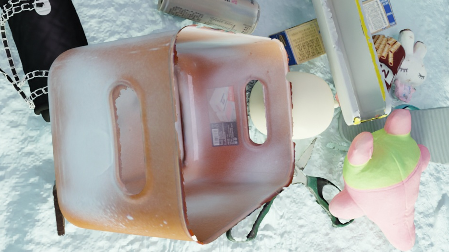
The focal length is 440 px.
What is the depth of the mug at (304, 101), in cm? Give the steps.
Edge pixels: (248, 105), (337, 105)
Actual size ≈ 12.5 cm
Size in pixels = 337 − 248 = 89 px
Depth = focal length × actual size ÷ size in pixels = 440 × 12.5 ÷ 89 = 61.8 cm
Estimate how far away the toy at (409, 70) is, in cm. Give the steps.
Edge pixels: (411, 30), (401, 101)
Actual size ≈ 12.4 cm
Size in pixels = √((411 − 401)² + (101 − 30)²) = 72 px
Depth = focal length × actual size ÷ size in pixels = 440 × 12.4 ÷ 72 = 75.8 cm
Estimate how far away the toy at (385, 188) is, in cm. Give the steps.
Edge pixels: (409, 111), (373, 221)
Actual size ≈ 17.6 cm
Size in pixels = √((409 − 373)² + (221 − 111)²) = 116 px
Depth = focal length × actual size ÷ size in pixels = 440 × 17.6 ÷ 116 = 66.8 cm
